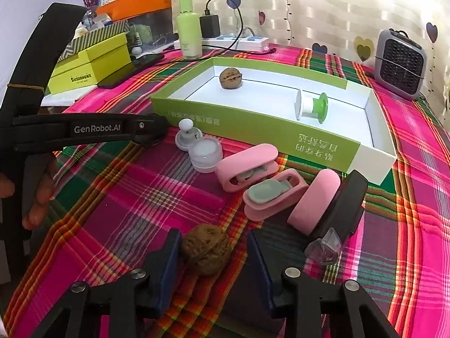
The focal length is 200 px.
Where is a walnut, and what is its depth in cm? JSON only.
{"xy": [206, 252], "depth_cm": 10.4}
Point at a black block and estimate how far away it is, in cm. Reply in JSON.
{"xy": [347, 206], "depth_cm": 10.6}
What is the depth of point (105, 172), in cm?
18.4
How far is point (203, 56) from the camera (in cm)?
40.2
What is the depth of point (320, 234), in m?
0.10
